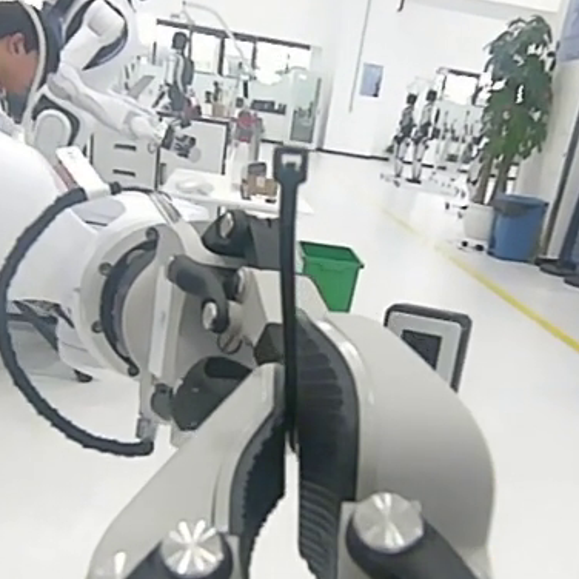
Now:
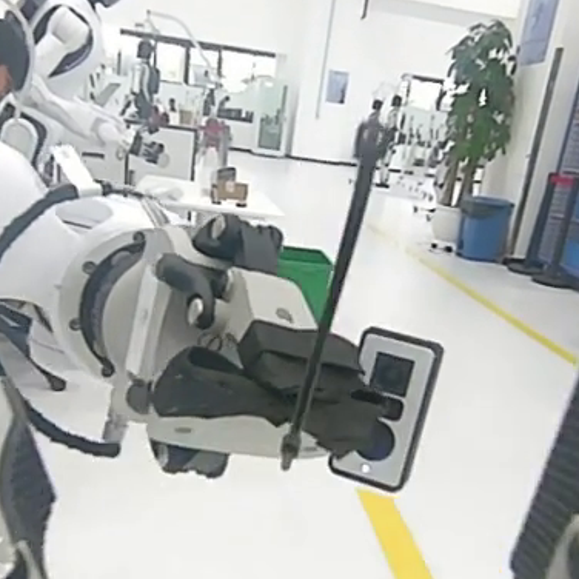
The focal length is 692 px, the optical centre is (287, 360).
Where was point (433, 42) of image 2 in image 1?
[471, 36]
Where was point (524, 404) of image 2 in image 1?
[551, 409]
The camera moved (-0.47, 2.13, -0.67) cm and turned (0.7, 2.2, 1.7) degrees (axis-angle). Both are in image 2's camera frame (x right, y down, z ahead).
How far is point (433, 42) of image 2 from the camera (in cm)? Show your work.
Same point in image 1: (471, 36)
Lens distortion: small
Without the rotation = (471, 36) rotated by (-0.7, -2.2, -1.7) degrees = (432, 44)
Disparity in y = 44 - 42 = 2 px, too small to triangulate
Depth: about 650.8 cm
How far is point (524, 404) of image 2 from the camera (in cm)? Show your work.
Same point in image 1: (551, 409)
Lens distortion: small
Without the rotation = (551, 409) rotated by (-0.7, -2.2, -1.7) degrees = (523, 409)
Disparity in y = 409 - 404 = 5 px, too small to triangulate
Depth: about 281.3 cm
